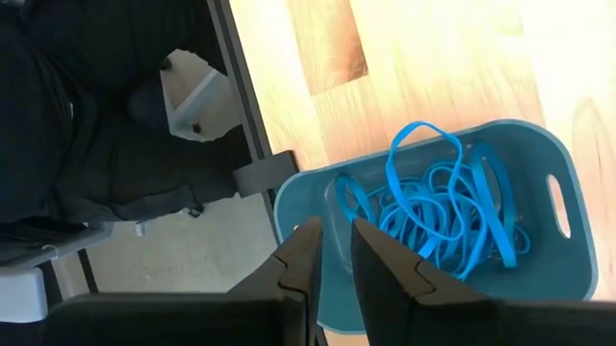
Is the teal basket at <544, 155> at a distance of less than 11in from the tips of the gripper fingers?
yes

